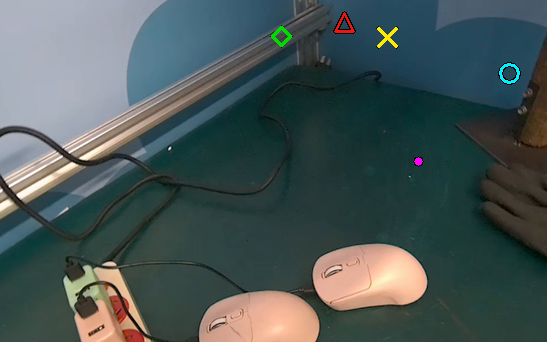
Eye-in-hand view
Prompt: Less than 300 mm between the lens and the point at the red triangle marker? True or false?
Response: false

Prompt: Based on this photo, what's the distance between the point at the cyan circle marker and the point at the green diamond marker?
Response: 368 mm

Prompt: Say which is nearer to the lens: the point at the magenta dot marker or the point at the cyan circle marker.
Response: the point at the magenta dot marker

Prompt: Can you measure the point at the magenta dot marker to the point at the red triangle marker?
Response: 338 mm

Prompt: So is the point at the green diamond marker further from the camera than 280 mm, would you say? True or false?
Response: true

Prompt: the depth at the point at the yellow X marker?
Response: 686 mm

